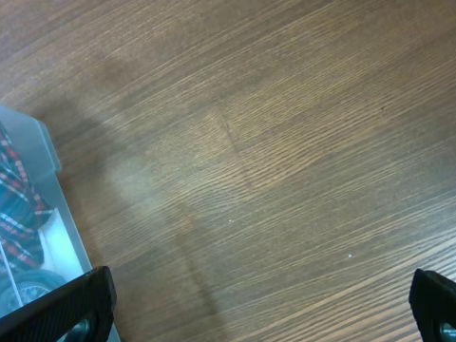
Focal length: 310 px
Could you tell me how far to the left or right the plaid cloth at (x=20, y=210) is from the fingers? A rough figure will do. 23 centimeters left or so.
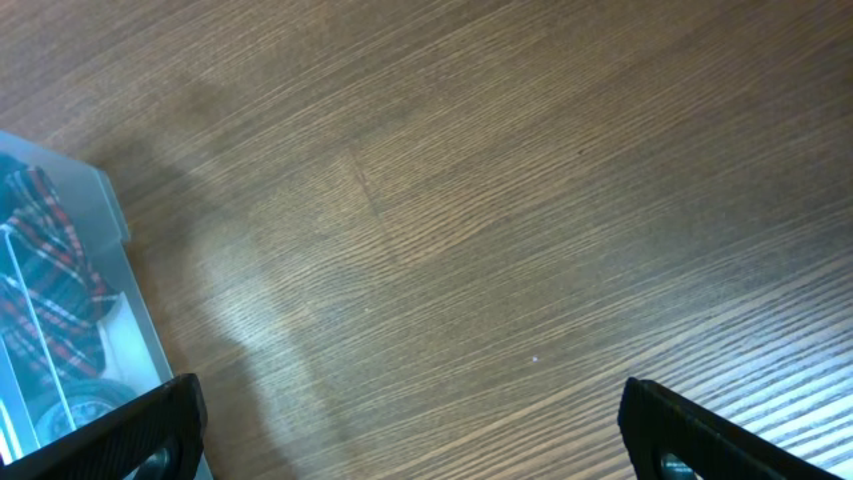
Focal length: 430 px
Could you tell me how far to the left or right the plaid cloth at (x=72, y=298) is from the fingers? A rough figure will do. 23 centimeters left or so.
